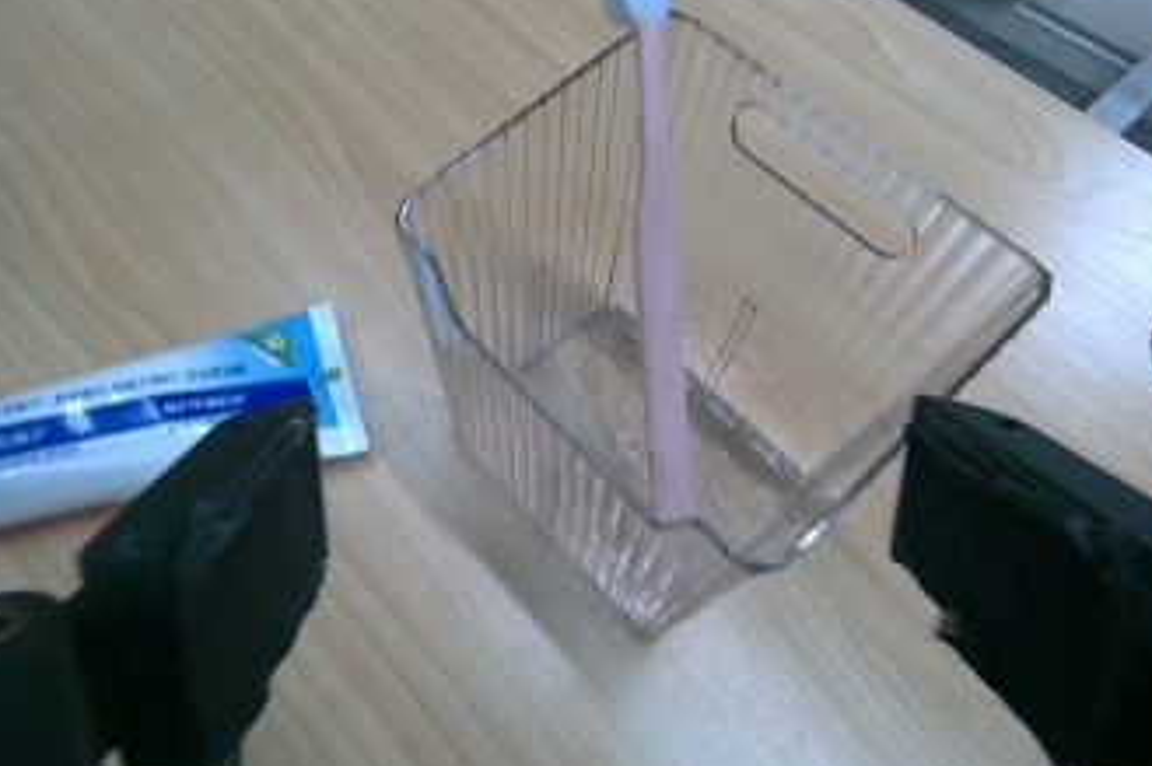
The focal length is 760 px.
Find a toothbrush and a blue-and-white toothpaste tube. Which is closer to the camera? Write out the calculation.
Toothbrush: pixel (656, 288), depth ~ 19.2 cm
Blue-and-white toothpaste tube: pixel (57, 449), depth ~ 22.1 cm
Compare the depths: 19.2 < 22.1
Closer to the camera: toothbrush
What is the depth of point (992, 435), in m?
0.083
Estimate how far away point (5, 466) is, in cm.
21.7
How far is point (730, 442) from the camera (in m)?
0.260
